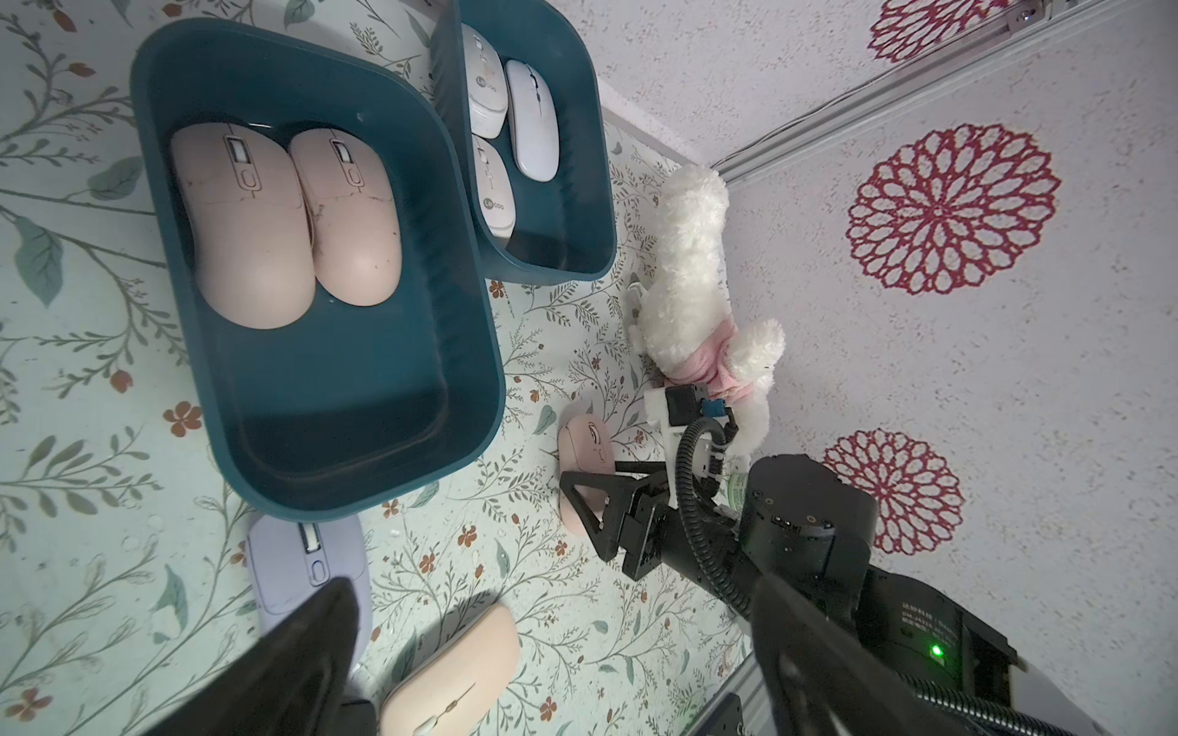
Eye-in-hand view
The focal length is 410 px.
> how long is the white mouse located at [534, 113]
0.111 m
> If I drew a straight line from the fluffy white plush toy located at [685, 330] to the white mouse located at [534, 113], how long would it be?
0.261 m
